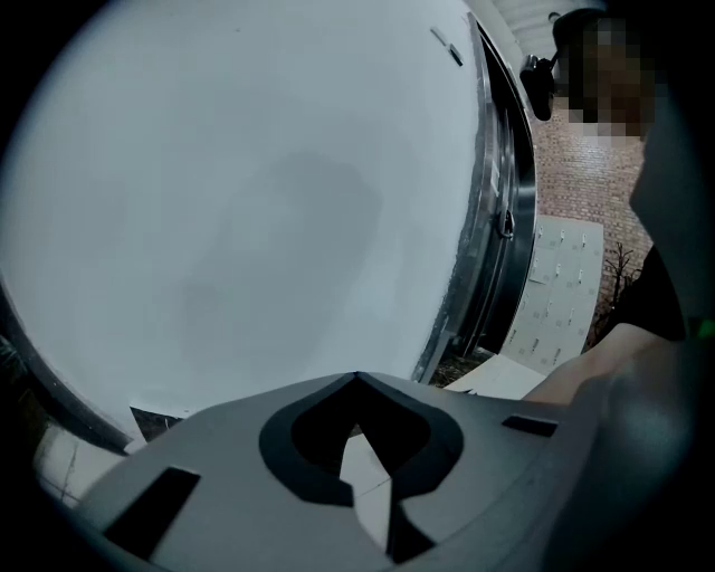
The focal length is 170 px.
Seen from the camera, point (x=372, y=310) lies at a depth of 28.4 centimetres.
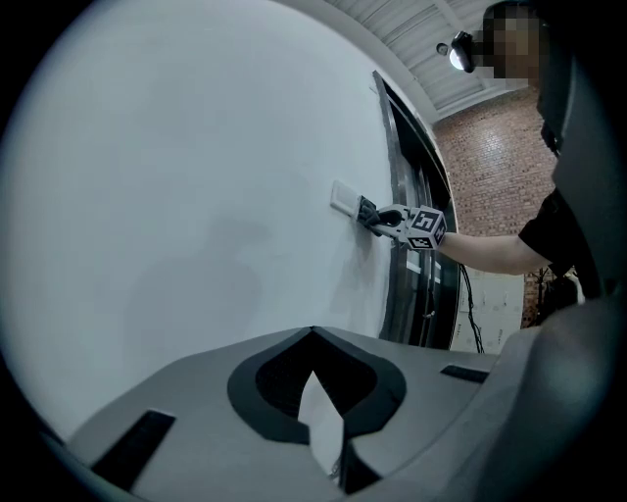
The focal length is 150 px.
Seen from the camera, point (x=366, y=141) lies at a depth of 51.7 centimetres.
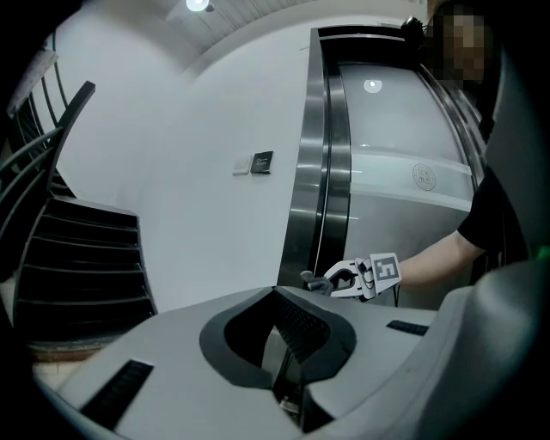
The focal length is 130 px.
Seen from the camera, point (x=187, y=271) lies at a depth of 57.6 centimetres.
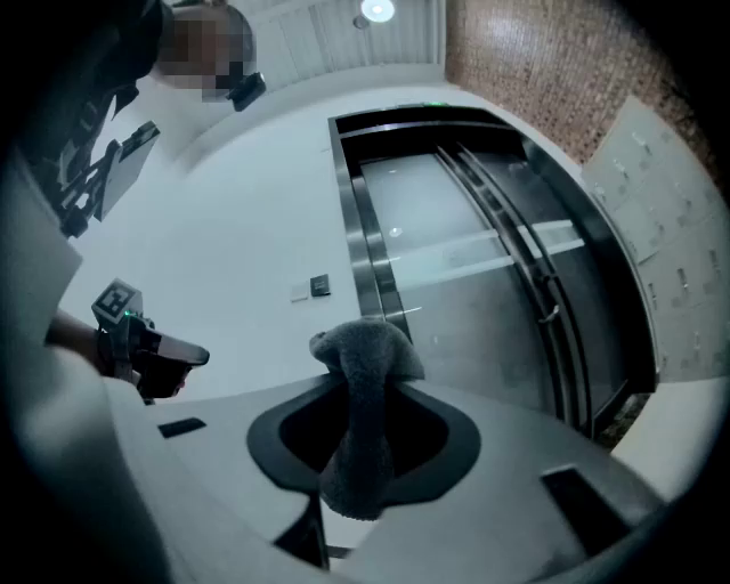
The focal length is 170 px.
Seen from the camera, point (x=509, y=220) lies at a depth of 79.4 centimetres.
